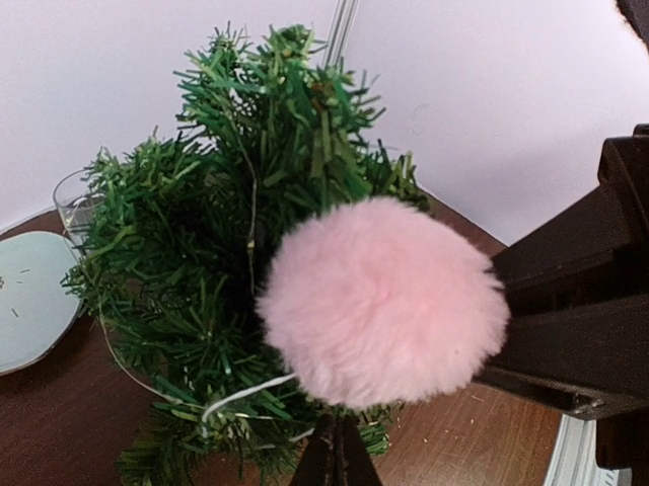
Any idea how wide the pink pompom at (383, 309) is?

My estimate is 5.1 centimeters.

